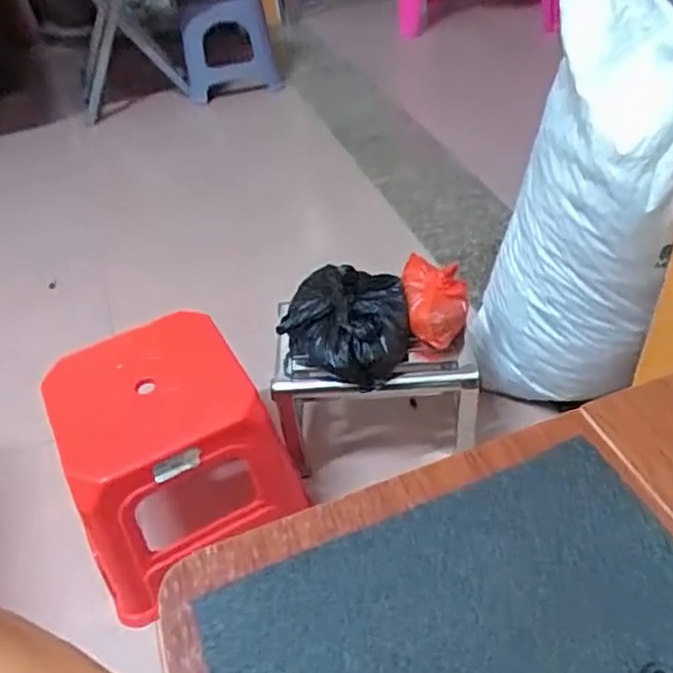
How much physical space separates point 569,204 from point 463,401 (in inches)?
12.22

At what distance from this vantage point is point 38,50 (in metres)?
2.394

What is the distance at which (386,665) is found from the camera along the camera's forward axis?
317mm

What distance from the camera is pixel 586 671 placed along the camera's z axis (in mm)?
308

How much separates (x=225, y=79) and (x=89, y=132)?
1.721ft

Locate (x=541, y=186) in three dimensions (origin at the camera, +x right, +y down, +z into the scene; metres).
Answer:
(0.255, -0.186, 0.795)

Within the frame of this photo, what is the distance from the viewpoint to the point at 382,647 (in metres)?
0.323

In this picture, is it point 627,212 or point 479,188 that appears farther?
point 479,188

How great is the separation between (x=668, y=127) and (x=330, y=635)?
559 millimetres

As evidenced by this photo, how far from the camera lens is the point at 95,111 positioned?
2.313 metres

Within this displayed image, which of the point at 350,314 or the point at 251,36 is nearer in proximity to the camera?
the point at 350,314

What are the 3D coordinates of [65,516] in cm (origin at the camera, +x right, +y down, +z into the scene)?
(-42.7, 28.5, 102.7)

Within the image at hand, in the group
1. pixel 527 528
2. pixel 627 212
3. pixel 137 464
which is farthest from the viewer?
pixel 137 464

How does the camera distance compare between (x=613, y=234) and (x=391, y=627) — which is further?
(x=613, y=234)

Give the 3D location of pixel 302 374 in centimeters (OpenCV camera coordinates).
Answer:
(-4.9, 5.5, 93.3)

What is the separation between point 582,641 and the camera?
1.047 ft

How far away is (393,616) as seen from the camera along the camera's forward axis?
13.18 inches

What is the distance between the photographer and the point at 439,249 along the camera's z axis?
149.7 centimetres

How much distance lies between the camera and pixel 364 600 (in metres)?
0.342

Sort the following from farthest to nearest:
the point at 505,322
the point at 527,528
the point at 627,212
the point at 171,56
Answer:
the point at 171,56, the point at 505,322, the point at 627,212, the point at 527,528

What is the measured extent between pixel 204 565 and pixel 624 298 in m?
0.639

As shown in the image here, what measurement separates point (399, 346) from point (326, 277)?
158mm

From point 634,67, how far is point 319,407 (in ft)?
2.377
